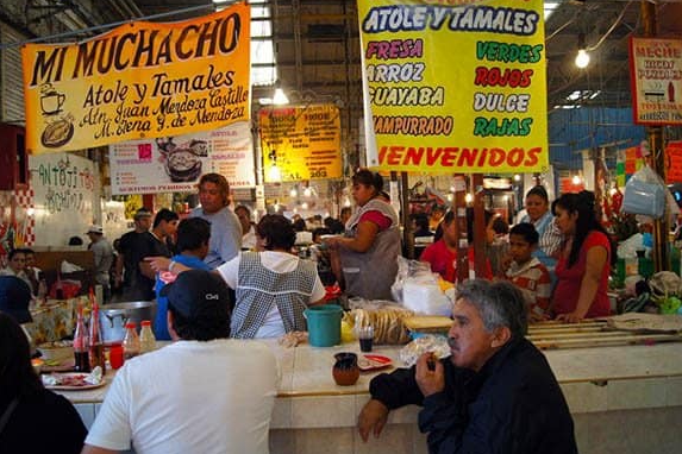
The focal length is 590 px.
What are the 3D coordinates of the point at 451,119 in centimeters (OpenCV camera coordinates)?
(64, -62, 338)

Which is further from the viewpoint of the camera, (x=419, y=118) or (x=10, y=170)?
(x=10, y=170)

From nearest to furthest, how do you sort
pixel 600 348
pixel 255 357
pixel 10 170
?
1. pixel 255 357
2. pixel 600 348
3. pixel 10 170

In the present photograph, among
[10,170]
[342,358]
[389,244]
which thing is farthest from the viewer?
[10,170]

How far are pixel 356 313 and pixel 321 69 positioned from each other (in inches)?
594

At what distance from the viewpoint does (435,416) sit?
216cm

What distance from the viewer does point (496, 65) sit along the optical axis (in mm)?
3446

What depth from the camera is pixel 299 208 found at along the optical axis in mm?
35035

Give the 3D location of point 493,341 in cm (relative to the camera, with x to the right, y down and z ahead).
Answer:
(56, 42, 216)

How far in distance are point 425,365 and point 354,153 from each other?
1862 centimetres

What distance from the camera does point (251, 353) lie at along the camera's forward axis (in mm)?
2240

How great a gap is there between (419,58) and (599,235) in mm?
1798

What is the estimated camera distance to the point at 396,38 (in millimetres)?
3375

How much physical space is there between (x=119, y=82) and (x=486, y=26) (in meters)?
2.71

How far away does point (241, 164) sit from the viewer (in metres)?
8.15

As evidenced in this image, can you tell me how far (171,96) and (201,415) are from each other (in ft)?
9.71

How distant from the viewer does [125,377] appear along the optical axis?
2028 mm

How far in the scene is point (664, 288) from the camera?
4.08 m

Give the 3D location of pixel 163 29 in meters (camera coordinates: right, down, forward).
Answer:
(-1.34, -1.49, 4.40)

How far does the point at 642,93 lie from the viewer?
5.65 m

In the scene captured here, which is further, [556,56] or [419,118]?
[556,56]

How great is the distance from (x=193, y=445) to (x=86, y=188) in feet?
36.9

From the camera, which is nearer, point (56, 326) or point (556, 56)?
point (56, 326)
